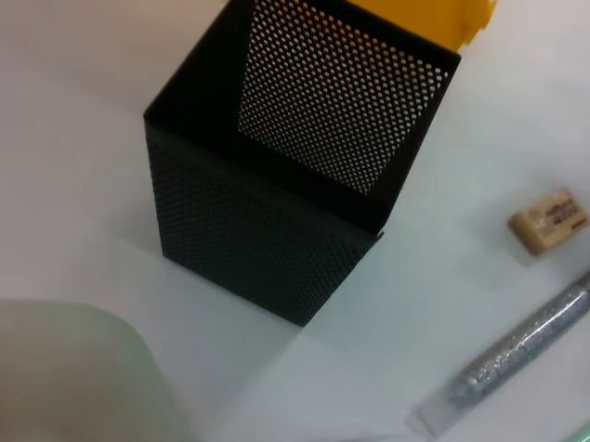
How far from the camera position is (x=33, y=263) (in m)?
0.245

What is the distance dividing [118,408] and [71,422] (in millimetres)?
18

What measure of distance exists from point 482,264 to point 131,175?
0.575 ft

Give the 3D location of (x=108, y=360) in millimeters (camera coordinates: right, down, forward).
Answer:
(-75, 56, 228)

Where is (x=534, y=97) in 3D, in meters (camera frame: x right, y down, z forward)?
(0.137, -0.070, 0.329)

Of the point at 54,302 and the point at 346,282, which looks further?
the point at 346,282

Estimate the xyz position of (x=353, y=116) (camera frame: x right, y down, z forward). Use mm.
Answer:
(23, -42, 227)

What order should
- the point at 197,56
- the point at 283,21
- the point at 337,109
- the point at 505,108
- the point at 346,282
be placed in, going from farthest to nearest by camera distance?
the point at 505,108
the point at 346,282
the point at 337,109
the point at 283,21
the point at 197,56

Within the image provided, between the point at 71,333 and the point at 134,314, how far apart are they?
2.7cm

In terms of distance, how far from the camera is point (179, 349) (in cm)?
23.9

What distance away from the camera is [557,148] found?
0.316 metres

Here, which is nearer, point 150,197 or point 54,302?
point 54,302

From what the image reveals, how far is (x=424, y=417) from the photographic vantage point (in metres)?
0.244

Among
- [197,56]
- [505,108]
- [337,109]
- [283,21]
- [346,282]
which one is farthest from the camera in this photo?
[505,108]

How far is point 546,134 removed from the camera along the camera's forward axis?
0.319m

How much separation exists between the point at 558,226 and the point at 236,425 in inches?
7.04

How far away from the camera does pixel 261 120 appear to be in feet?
0.844

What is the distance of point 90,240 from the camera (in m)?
0.253

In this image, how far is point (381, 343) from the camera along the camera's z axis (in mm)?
255

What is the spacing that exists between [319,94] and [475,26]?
97 mm

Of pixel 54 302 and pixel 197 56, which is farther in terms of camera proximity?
pixel 54 302

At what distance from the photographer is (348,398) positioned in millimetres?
242

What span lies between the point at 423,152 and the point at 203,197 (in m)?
0.158
